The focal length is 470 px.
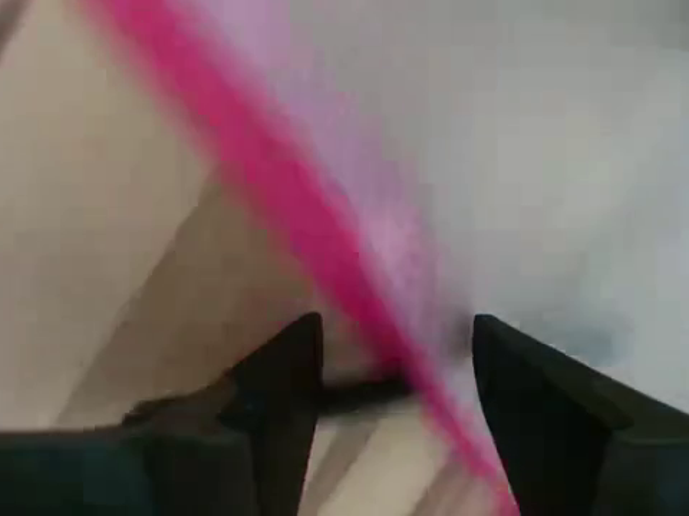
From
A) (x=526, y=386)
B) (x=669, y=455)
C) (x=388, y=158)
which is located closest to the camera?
(x=669, y=455)

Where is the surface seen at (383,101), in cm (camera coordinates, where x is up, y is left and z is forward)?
(3.5, -0.9, 10.3)

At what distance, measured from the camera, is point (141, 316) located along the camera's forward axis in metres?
0.10

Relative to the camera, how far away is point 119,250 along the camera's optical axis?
9.5cm

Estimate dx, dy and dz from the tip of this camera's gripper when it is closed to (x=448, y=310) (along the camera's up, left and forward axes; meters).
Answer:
(0.006, -0.013, 0.008)

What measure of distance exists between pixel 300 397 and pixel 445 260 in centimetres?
5.3

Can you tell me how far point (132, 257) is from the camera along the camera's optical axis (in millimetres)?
96

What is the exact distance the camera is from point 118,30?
0.291 ft

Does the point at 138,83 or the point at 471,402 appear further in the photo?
the point at 471,402

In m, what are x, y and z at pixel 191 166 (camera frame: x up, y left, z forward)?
(0.019, 0.031, 0.096)

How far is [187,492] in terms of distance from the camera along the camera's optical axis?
0.125 feet

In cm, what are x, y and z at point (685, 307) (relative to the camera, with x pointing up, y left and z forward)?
(-1.5, -10.2, 13.6)

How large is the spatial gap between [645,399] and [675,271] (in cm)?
8.6

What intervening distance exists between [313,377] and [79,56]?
74 mm

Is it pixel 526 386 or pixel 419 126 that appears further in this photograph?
pixel 419 126

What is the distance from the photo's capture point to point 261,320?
10.5 centimetres

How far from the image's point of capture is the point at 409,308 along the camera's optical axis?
0.11 metres

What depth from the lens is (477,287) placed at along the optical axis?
11.8 centimetres

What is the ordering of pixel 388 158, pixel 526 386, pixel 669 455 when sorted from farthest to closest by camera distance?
1. pixel 388 158
2. pixel 526 386
3. pixel 669 455

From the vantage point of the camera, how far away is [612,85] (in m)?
0.12

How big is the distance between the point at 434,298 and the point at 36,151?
9.0 cm

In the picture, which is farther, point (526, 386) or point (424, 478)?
point (424, 478)

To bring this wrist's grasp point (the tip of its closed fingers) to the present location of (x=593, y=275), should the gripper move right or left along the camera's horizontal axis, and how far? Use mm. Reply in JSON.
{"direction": "right", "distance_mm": 55}

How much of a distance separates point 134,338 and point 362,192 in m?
0.06

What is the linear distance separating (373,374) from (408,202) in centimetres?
4.3

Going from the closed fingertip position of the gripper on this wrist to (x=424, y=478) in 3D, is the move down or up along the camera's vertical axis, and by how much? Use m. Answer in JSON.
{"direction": "down", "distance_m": 0.040}

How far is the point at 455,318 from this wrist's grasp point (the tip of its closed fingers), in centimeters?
1.8
